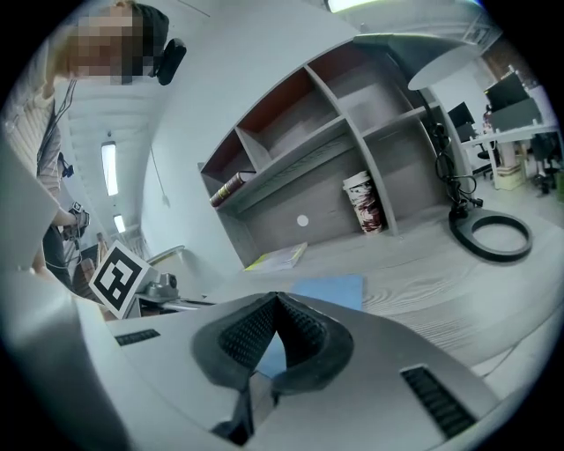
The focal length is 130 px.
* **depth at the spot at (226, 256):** 91 centimetres
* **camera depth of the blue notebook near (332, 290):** 24 centimetres
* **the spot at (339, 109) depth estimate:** 25 centimetres
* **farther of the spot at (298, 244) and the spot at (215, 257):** the spot at (215, 257)
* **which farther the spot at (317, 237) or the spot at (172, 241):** the spot at (172, 241)
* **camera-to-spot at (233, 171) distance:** 63 centimetres
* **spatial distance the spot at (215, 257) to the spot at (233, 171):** 70 centimetres
